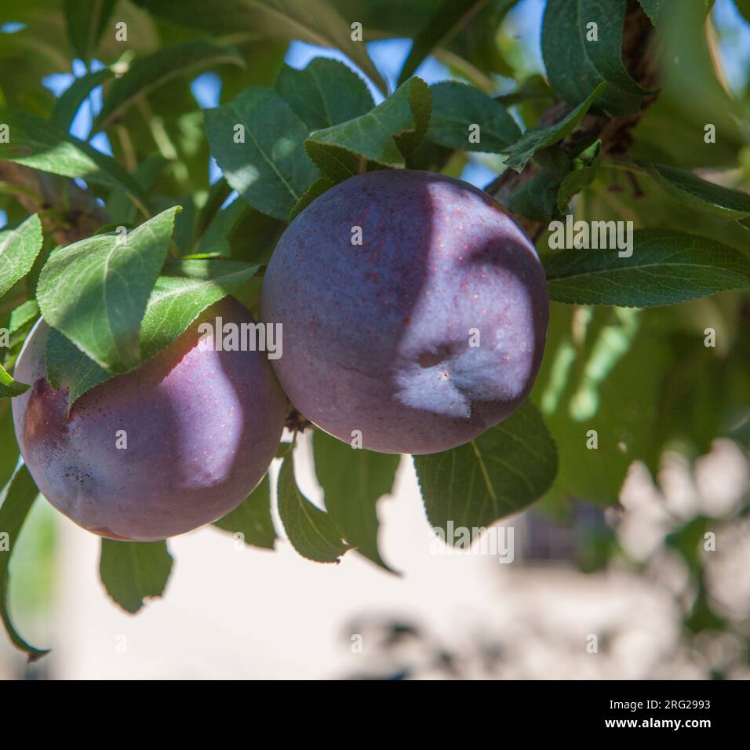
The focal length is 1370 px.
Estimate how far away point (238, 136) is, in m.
0.288
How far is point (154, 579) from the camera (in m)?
0.321
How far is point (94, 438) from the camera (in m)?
0.255
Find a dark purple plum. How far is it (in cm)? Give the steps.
Position in the image: (406, 312)
Edge pixels: (312, 202), (500, 420)
Size in the image = sqrt((500 - 312)^2 + (420 - 202)^2) = 288 px
Physical size ≈ 5.2 cm
Depth = focal length * physical size / size in the image = 1370 * 5.2 / 288 = 24.7 cm
